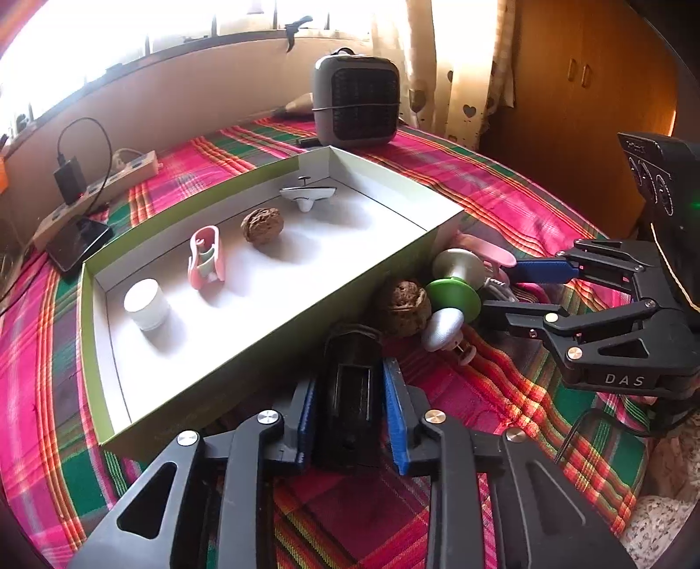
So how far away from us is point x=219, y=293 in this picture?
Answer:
Approximately 15.4 cm.
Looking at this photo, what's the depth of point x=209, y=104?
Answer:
The depth is 38.6 cm.
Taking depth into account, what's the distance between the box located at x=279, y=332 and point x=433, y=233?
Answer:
Roughly 10.4 cm.
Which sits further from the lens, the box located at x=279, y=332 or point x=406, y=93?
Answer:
Point x=406, y=93 is farther.
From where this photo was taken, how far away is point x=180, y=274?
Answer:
Looks like 16.2 cm.
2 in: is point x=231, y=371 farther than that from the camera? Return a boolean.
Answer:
true
